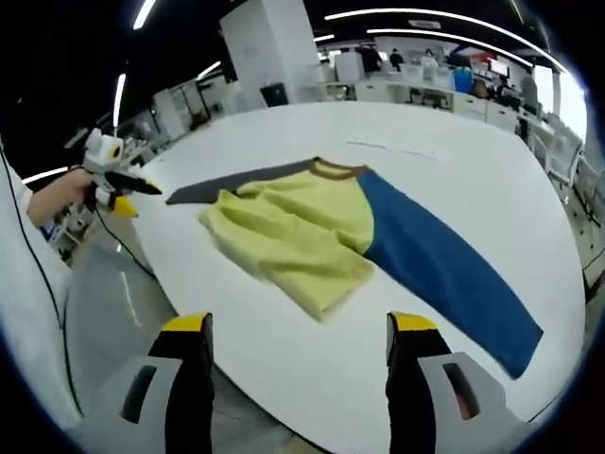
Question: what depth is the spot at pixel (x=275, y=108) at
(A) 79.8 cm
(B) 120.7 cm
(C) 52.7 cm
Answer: (B)

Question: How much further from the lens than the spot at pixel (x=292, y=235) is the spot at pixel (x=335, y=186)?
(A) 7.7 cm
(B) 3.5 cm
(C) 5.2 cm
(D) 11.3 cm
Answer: (A)

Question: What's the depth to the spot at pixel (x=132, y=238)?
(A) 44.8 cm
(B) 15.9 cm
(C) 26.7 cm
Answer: (A)

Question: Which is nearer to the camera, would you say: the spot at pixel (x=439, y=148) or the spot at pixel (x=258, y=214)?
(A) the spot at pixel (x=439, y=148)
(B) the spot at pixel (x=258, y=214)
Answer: (B)

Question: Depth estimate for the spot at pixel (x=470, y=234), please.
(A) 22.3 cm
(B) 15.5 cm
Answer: (A)

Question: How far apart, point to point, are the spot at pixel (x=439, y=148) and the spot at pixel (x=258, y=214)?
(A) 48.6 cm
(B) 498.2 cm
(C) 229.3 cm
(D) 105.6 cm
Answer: (A)

